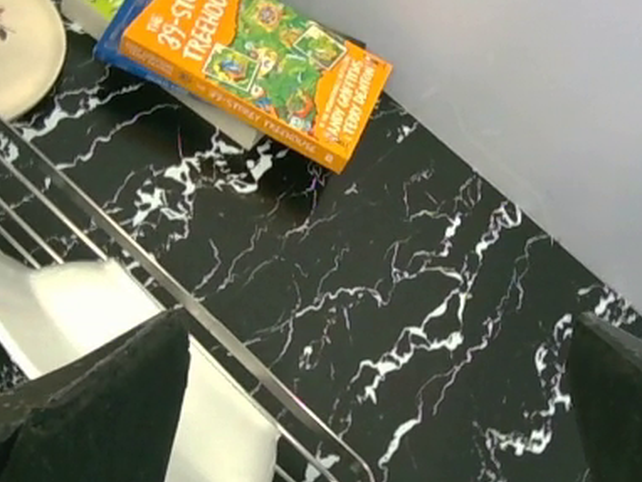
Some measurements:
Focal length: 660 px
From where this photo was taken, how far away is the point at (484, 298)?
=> I'd estimate 58.2 cm.
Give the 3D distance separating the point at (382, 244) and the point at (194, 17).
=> Somewhere around 24.4 cm.
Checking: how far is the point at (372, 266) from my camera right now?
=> I'd say 55.6 cm.
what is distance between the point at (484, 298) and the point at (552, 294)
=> Best guess: 8.1 cm.
